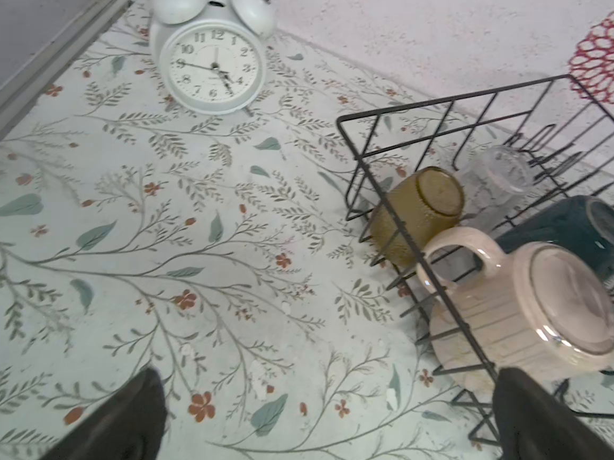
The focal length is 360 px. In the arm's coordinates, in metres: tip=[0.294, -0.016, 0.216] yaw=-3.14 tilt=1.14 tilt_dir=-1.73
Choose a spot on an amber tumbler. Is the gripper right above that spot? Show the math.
Amber tumbler: at (426, 199)
Spot straight below the gripper: (241, 439)
Offset right in the picture ~ 0.114 m
Offset up in the picture ~ 0.155 m
Picture right, in the arm's axes = (cos(yaw), sin(yaw)) = (cos(-3.14), sin(-3.14)) = (-1.000, -0.002)
Picture up, in the arm's axes = (-sin(yaw), cos(yaw)) = (0.002, -1.000)
Move = offset right * picture right + offset up * picture up = 0.114 * (-1.000, -0.002) + 0.155 * (0.002, -1.000) = (-0.114, -0.155) m
Target = tip + move = (0.294, -0.016) + (-0.114, -0.155) = (0.180, -0.171) m
Length of the move = sqrt((-0.114)**2 + (-0.155)**2) = 0.192 m
Lined up (within 0.02 m)? 0.192 >= 0.02, so no
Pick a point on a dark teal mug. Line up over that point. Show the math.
Dark teal mug: at (581, 225)
Spot straight below the gripper: (241, 439)
Offset right in the picture ~ 0.247 m
Offset up in the picture ~ 0.141 m
Picture right, in the arm's axes = (cos(yaw), sin(yaw)) = (cos(-3.14), sin(-3.14)) = (-1.000, -0.002)
Picture up, in the arm's axes = (-sin(yaw), cos(yaw)) = (0.002, -1.000)
Move = offset right * picture right + offset up * picture up = 0.247 * (-1.000, -0.002) + 0.141 * (0.002, -1.000) = (-0.247, -0.141) m
Target = tip + move = (0.294, -0.016) + (-0.247, -0.141) = (0.047, -0.157) m
Length of the move = sqrt((-0.247)**2 + (-0.141)**2) = 0.284 m
Lined up to begin with (within 0.02 m)? 0.284 >= 0.02, so no
